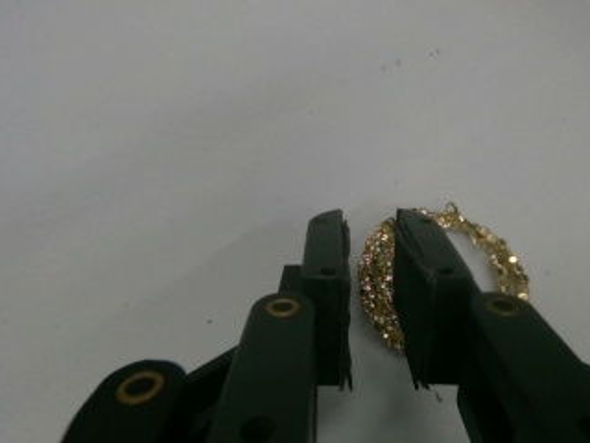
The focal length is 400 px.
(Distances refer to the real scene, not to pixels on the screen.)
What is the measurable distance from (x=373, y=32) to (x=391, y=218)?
0.087m

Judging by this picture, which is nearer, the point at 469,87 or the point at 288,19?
the point at 469,87

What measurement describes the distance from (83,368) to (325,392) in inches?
2.54

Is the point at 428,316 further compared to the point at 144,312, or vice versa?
the point at 144,312

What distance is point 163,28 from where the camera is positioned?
16.7cm

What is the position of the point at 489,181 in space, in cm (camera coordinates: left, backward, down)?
(-6.5, -12.9, -1.3)

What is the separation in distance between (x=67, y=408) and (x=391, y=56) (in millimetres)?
157

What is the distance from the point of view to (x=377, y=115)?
0.469ft

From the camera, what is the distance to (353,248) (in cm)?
11.0

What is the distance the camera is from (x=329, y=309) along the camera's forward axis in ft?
0.241

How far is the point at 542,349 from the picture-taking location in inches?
2.20

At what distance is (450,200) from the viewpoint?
0.127 metres

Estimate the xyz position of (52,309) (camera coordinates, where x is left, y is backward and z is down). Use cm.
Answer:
(6.8, -11.9, 2.5)

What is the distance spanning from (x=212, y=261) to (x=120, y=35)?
0.107 metres

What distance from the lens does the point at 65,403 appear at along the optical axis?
107mm

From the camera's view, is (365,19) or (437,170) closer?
(437,170)

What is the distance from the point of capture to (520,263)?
0.381 feet
